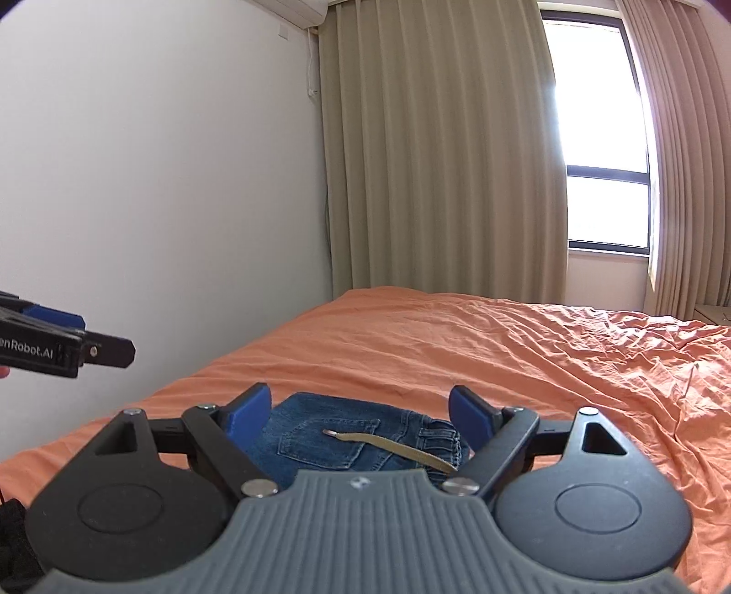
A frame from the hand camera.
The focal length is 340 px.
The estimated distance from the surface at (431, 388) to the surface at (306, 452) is 0.31 m.
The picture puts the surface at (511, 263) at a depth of 1.69 m.
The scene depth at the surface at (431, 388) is 0.67 m.
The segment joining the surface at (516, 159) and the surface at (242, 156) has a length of 1.36 m.
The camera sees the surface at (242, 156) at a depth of 1.39 m.
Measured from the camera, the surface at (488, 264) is 1.75 m away.
